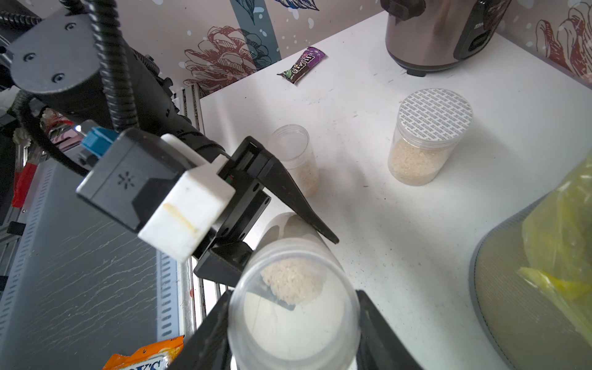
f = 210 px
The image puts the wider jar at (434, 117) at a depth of 26.5 cm.
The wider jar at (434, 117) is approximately 8.2 cm in width.
